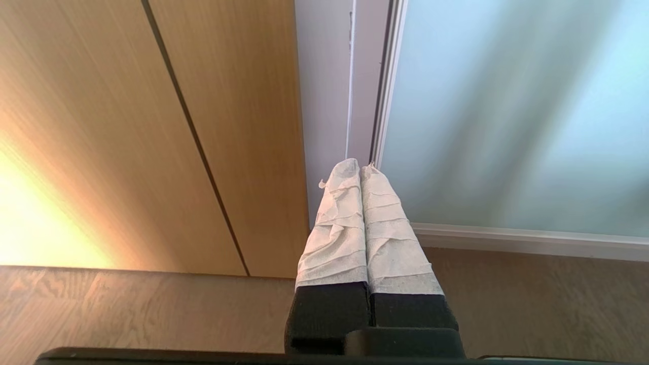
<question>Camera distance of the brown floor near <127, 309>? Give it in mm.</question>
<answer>Around 808 mm.</answer>
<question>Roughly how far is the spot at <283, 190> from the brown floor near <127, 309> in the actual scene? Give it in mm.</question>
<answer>Estimated: 558 mm.</answer>
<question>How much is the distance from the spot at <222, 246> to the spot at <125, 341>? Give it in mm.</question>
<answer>I get 322 mm.</answer>
